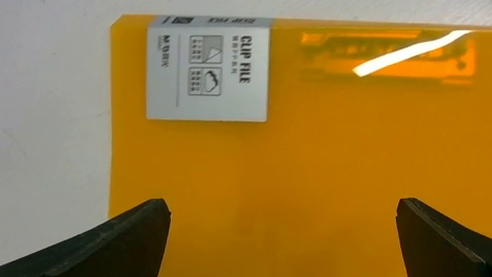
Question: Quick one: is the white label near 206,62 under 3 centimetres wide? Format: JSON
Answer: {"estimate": false}

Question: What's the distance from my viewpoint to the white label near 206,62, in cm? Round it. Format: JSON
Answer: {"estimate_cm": 23}

